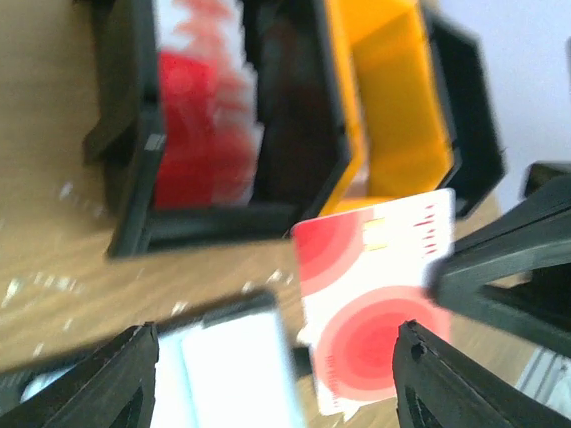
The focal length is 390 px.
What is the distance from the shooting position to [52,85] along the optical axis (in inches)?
7.55

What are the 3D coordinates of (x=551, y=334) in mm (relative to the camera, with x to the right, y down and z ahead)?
(96, 44, 144)

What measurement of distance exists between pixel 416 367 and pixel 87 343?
0.16m

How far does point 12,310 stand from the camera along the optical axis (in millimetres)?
166

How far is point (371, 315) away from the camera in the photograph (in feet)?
0.46

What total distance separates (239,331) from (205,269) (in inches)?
1.64

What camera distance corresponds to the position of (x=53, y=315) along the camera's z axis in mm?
176

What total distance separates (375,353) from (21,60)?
0.683 feet

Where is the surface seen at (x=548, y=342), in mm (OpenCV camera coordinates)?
(96, 47, 146)

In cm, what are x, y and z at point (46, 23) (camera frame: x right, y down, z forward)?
(-12.3, -9.8, 19.4)

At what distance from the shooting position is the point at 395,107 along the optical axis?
0.32 m

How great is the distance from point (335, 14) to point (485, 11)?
0.44 meters

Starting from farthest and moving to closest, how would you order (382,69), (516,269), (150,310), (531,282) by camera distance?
(382,69) > (150,310) > (531,282) > (516,269)

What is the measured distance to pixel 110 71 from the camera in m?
0.18

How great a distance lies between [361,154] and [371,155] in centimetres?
12.1

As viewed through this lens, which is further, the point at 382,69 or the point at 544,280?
the point at 382,69

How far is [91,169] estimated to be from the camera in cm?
19.8

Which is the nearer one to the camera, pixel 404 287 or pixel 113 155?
pixel 404 287

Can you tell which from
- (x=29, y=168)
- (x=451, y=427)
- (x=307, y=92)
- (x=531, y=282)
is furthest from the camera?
(x=307, y=92)

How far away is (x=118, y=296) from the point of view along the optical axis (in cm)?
19.7

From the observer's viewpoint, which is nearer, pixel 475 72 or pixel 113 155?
pixel 113 155

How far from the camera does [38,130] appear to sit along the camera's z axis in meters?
0.18
